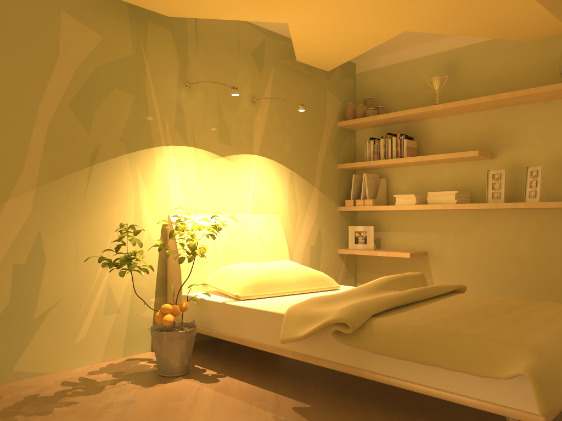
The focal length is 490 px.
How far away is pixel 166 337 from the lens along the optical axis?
2.61 metres

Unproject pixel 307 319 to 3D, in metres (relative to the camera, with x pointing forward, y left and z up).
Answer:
(2.28, -0.12, -0.51)

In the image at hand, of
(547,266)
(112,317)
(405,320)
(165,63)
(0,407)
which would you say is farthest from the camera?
(547,266)

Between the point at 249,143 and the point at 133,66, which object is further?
the point at 249,143

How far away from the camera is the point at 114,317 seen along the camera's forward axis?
2979 mm

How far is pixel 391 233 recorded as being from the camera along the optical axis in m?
4.52

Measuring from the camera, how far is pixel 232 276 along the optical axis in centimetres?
303

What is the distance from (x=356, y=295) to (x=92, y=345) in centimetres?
158

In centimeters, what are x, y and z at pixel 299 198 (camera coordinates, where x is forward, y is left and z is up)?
(420, -16, 11)

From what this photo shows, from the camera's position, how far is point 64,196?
277 centimetres

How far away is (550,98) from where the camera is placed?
355cm

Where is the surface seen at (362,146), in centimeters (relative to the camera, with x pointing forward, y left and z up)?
(476, -80, 62)

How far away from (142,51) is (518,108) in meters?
2.80

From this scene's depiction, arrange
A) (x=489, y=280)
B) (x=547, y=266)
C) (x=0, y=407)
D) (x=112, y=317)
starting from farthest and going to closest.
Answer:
(x=489, y=280) → (x=547, y=266) → (x=112, y=317) → (x=0, y=407)

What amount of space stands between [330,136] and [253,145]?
0.98m

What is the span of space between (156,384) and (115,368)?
41 cm

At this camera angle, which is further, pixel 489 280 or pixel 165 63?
pixel 489 280

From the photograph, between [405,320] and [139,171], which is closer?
[405,320]

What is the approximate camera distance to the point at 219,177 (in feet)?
11.7

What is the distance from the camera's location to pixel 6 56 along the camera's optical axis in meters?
2.57

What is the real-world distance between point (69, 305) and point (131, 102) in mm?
1290

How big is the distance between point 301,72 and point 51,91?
217cm

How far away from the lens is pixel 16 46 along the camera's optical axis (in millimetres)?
2601
